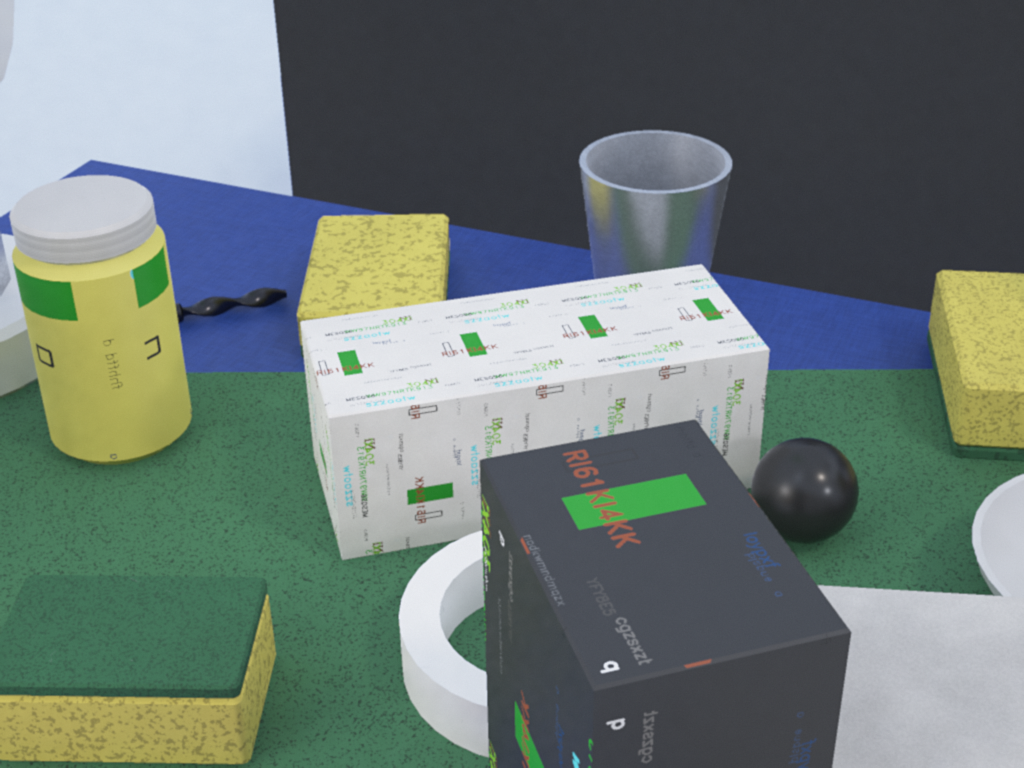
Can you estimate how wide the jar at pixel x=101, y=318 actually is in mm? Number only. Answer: 61
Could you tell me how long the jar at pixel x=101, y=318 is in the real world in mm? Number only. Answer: 125
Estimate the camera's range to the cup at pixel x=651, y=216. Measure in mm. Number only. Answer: 707
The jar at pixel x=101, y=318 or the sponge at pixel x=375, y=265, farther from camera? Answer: sponge
